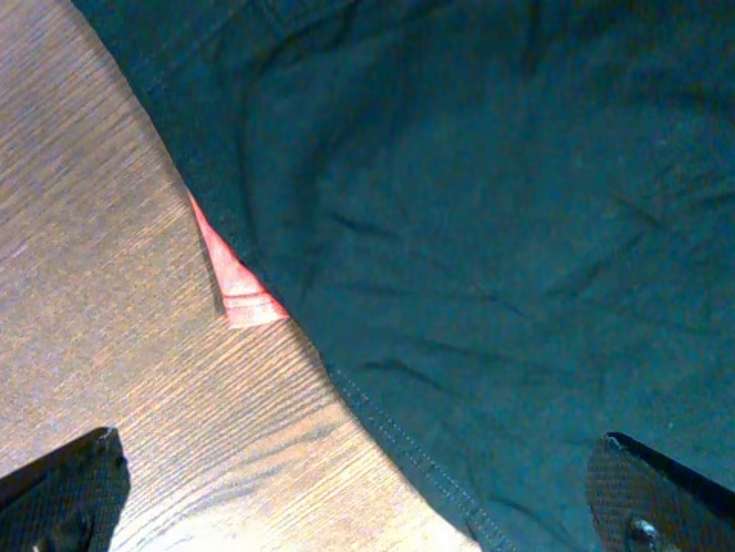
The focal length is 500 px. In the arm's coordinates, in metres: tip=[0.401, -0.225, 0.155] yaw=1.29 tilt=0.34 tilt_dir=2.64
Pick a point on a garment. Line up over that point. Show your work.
Garment: at (522, 186)
Spot straight below the gripper: (335, 317)
Gap right in the image ≈ 0.088 m
Gap up in the image ≈ 0.063 m
Image right, in the arm's axes = (cos(yaw), sin(yaw)) = (cos(1.29), sin(1.29)) = (0.277, 0.961)
Image up, in the arm's axes = (-sin(yaw), cos(yaw)) = (-0.961, 0.277)
Move = gap right * image right + gap up * image up = 0.088 * (0.277, 0.961) + 0.063 * (-0.961, 0.277) = (-0.036, 0.102) m
Target = tip + move = (0.401, -0.225) + (-0.036, 0.102) = (0.365, -0.123) m
Length of the move = sqrt((-0.036)^2 + 0.102^2) = 0.108 m
Lined up before the move (within 0.02 m)? 0.108 >= 0.02, so no
